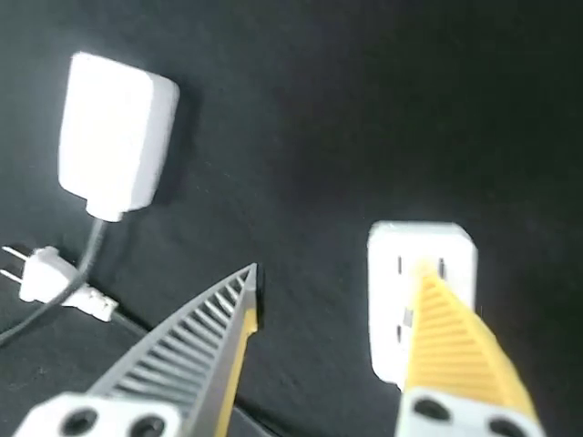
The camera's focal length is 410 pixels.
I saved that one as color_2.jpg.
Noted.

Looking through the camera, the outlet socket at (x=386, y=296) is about 133 mm away.
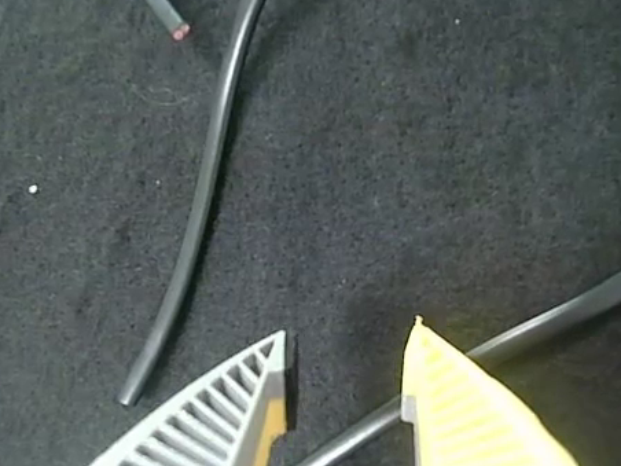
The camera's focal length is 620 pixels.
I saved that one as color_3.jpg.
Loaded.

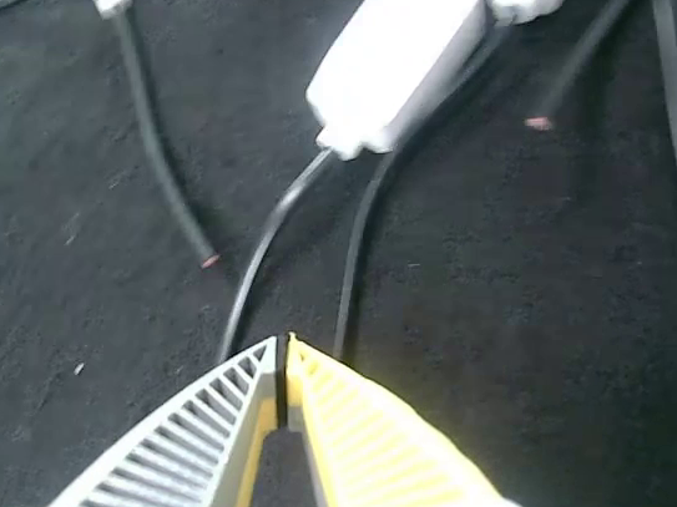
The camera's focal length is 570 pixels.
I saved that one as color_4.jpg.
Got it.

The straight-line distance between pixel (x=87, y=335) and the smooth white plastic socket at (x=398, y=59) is 129 mm.
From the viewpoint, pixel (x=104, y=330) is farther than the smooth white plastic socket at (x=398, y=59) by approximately 26 mm.
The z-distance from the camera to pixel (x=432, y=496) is 83 mm.
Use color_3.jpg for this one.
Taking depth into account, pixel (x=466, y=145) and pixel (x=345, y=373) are 55 mm apart.
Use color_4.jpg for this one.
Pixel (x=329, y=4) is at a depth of 193 mm.
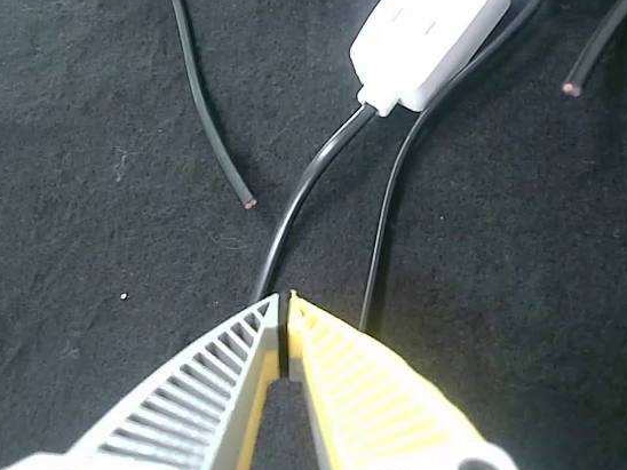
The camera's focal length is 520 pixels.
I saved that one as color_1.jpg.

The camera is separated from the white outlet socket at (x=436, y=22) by 149 mm.
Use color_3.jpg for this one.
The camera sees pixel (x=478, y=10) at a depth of 129 mm.
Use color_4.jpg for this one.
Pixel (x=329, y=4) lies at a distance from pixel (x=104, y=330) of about 132 mm.
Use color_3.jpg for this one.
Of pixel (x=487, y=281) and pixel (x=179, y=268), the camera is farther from pixel (x=179, y=268).
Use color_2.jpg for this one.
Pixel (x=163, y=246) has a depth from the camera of 170 mm.
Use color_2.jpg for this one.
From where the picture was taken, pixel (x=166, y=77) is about 154 mm away.
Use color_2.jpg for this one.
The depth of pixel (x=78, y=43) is 159 mm.
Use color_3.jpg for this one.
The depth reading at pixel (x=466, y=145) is 129 mm.
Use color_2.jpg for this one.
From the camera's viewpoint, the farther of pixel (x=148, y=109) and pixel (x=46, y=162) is pixel (x=46, y=162).
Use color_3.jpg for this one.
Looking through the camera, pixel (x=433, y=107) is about 131 mm away.
